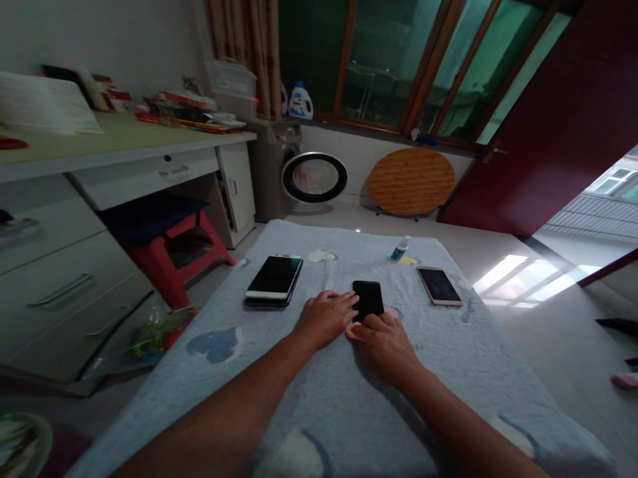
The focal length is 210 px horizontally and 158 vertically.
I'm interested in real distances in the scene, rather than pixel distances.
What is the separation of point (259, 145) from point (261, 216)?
0.590 metres

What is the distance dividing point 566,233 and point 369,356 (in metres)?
4.823

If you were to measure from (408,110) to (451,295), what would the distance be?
6.524ft

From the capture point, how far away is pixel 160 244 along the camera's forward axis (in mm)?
841

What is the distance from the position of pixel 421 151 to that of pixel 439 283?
173.1 cm

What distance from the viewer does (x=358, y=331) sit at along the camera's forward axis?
34.6 centimetres

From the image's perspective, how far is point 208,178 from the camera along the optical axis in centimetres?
98.0

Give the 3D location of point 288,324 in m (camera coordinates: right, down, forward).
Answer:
(-0.051, 0.203, 0.395)

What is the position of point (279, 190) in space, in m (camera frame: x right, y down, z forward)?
(-0.251, -0.433, 1.457)

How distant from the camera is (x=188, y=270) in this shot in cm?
100.8

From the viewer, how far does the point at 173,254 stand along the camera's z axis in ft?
4.237

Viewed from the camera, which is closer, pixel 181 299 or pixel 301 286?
pixel 301 286

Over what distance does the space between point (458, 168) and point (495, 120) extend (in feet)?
1.704

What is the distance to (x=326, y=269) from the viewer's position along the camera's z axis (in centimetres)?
52.8

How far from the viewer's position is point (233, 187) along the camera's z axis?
1090 mm

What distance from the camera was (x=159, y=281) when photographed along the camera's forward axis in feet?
2.876

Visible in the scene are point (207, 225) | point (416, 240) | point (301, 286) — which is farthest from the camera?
point (207, 225)

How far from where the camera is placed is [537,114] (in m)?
1.109

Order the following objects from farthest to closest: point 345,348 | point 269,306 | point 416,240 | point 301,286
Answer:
point 416,240 → point 301,286 → point 269,306 → point 345,348

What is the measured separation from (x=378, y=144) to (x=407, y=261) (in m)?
1.681

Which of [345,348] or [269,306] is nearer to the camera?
[345,348]

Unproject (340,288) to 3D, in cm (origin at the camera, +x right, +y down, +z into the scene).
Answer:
(5.0, 14.8, 47.1)
